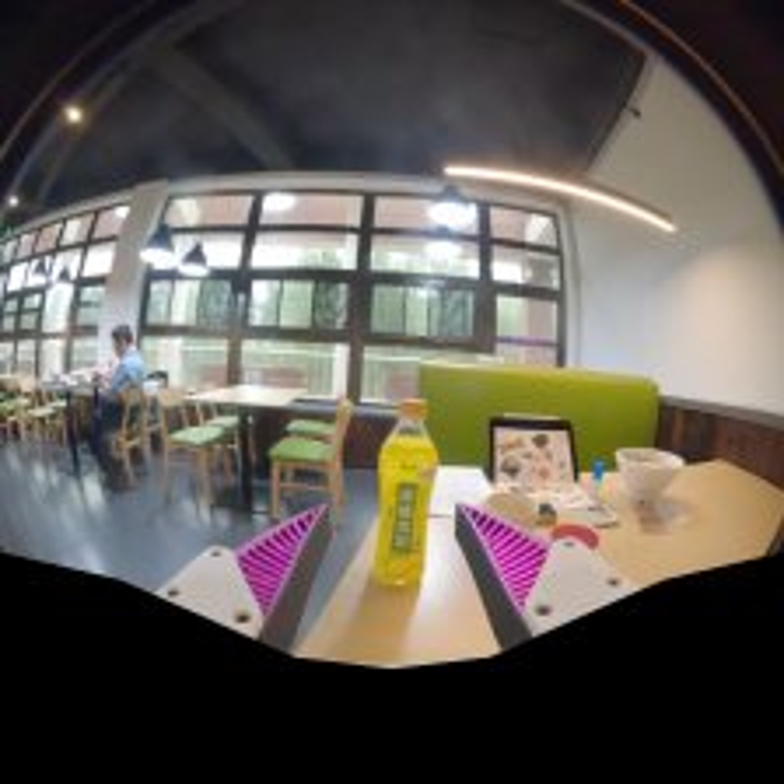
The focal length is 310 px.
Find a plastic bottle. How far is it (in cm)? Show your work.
Position in the image: (407, 460)
Edges: (378, 490), (427, 492)
Size in pixels = √((427 - 378)² + (492 - 490)²) = 49 px
Real size ≈ 5.0 cm
Depth = focal length · real size / size in pixels = 310 · 5.0 / 49 = 31.6 cm
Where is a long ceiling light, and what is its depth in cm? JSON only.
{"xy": [607, 197], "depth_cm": 86.0}
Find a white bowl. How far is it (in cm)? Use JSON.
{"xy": [645, 470], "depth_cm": 44.7}
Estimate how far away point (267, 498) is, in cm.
209.5
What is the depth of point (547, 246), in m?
2.909
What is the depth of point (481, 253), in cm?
299.2
